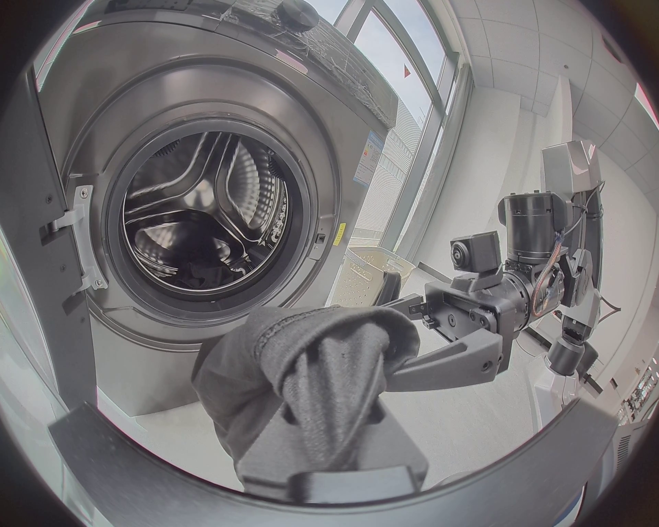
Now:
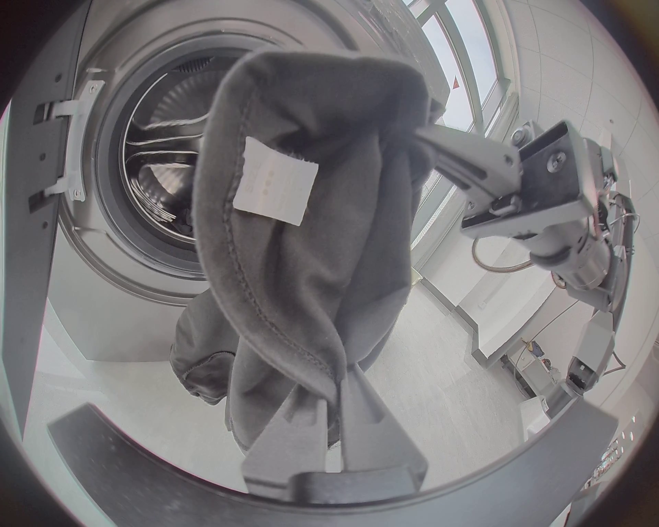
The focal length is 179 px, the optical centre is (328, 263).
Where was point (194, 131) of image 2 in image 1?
[176, 192]
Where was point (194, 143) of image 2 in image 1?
[179, 202]
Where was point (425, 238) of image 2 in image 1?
[411, 227]
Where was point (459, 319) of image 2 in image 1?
hidden
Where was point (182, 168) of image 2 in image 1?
[171, 225]
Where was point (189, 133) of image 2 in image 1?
[172, 194]
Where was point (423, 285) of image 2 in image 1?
[420, 269]
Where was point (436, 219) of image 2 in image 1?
[417, 204]
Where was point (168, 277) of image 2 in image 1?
[194, 329]
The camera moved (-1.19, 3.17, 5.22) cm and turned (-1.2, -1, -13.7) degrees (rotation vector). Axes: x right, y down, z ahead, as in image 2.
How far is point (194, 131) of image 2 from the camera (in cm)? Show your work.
In image 1: (176, 192)
Lens distortion: too large to triangulate
Depth ~ 28.7 cm
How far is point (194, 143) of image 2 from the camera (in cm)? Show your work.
In image 1: (179, 202)
Lens distortion: too large to triangulate
Depth ~ 30.7 cm
